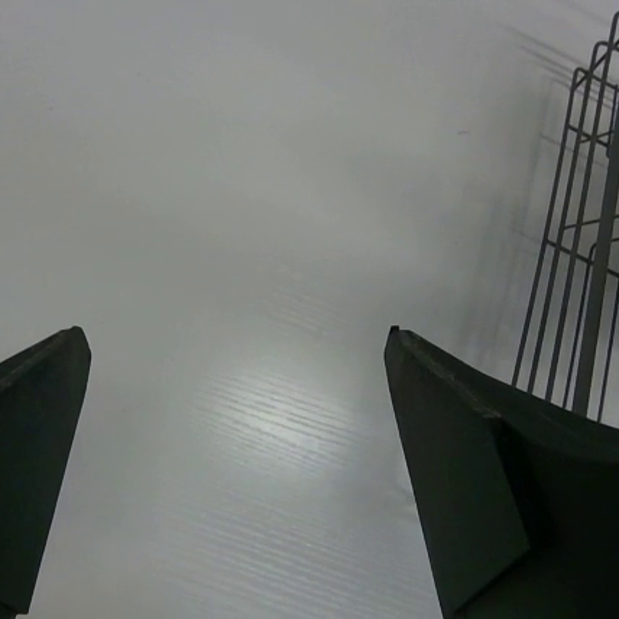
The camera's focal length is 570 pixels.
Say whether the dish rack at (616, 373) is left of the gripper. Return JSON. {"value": false}
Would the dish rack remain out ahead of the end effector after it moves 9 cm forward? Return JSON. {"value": true}
